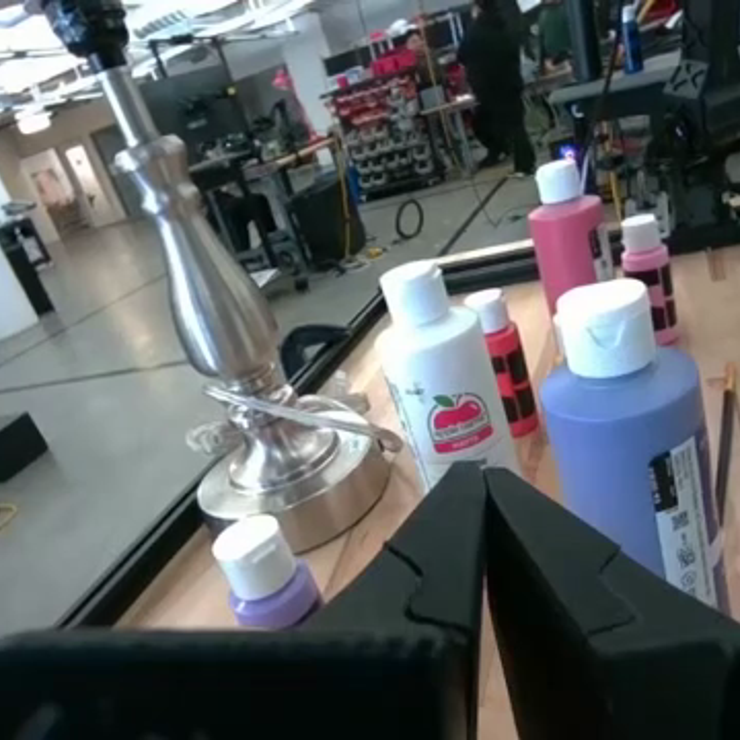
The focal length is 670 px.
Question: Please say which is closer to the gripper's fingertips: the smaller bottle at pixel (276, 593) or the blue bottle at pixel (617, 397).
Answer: the blue bottle

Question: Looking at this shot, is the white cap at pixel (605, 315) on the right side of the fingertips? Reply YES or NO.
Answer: YES

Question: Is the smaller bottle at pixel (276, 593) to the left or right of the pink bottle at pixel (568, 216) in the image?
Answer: left

